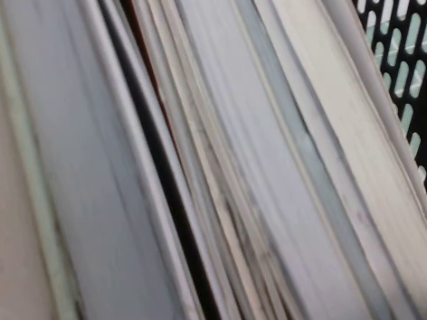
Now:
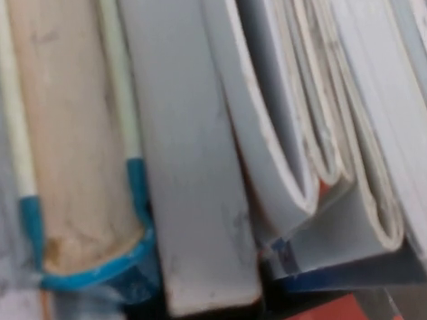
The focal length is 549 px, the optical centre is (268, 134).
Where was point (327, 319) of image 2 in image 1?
out of view
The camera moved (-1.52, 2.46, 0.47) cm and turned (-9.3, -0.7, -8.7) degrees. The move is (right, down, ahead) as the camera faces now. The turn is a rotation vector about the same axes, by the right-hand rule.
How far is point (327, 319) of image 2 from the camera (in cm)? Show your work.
Match in image 1: out of view, so can't triangulate
Estimated depth ≈ 31.1 cm
